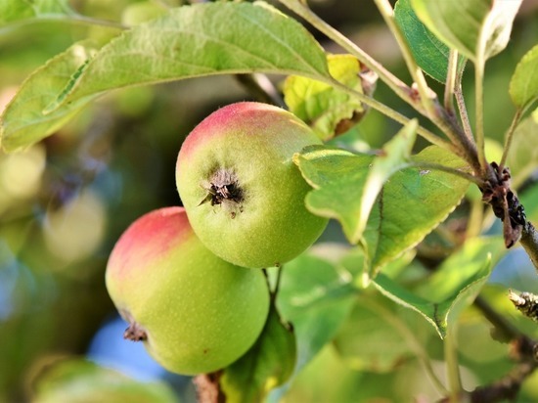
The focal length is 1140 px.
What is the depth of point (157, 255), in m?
0.364
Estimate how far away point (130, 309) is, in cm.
37.0
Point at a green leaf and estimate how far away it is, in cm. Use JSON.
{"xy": [392, 204], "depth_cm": 31.0}
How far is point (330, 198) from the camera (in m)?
0.286
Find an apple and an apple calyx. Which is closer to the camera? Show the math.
Apple: at (184, 295), depth ≈ 36.0 cm
Apple calyx: at (224, 191), depth ≈ 31.9 cm
Comparison: 31.9 < 36.0
Closer: apple calyx
